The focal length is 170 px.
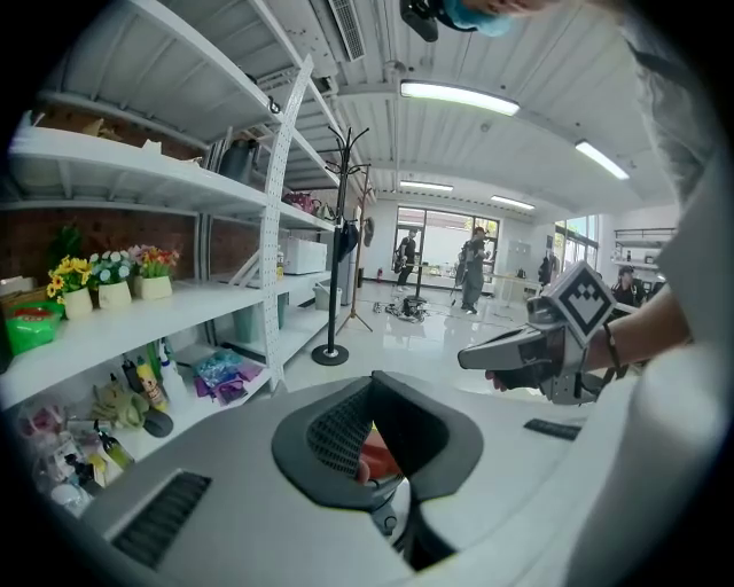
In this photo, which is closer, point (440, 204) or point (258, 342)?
point (258, 342)

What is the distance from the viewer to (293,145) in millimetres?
797

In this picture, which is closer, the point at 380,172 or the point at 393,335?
the point at 393,335

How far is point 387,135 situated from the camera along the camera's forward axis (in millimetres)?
2286

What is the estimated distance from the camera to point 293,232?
1.77 m

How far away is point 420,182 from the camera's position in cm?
335.6

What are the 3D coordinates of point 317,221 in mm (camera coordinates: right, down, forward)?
(-375, -510, 1147)

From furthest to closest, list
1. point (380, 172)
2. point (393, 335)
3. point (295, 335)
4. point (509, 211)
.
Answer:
point (509, 211) > point (380, 172) > point (393, 335) > point (295, 335)

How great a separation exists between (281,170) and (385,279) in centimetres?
436.7

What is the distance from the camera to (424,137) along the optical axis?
2.18 m

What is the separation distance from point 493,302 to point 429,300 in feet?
7.43

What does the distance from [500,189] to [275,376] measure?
16.598 feet

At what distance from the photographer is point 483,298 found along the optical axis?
4.60 metres

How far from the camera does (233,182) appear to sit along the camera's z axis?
0.45 m

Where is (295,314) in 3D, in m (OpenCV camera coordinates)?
(-0.725, 0.208, 1.595)

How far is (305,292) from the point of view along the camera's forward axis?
2362 millimetres

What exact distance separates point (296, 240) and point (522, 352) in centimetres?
123.5

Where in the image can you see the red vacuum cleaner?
[380, 456]
